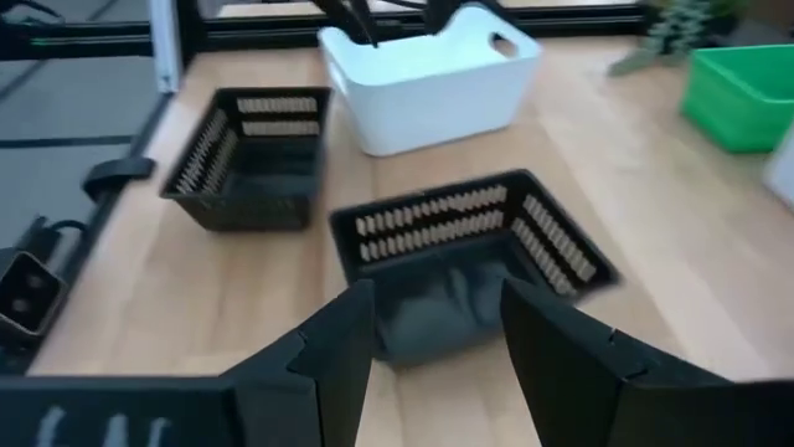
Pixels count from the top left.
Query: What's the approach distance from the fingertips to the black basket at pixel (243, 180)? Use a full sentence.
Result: Ignoring sideways offset, the black basket at pixel (243, 180) is ahead of the fingertips along the approach axis by 268 mm.
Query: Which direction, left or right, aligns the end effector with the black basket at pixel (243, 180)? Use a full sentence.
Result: To line up with the black basket at pixel (243, 180), the gripper must shift left.
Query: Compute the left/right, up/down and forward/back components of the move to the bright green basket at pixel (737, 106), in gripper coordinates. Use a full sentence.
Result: The fingertips will meet the bright green basket at pixel (737, 106) after a gripper-frame move of 313 mm to the right, 28 mm up and 304 mm forward.
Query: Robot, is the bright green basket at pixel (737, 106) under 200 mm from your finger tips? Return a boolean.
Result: False
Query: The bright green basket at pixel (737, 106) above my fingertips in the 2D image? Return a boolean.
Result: True.
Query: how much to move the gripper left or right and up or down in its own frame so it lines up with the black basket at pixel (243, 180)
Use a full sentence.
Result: Aligning the claw with the black basket at pixel (243, 180) in the gripper's own frame takes 157 mm to the left and 37 mm down.
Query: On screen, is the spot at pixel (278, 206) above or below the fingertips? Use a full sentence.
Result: The spot at pixel (278, 206) appears above the fingertips in the photo.
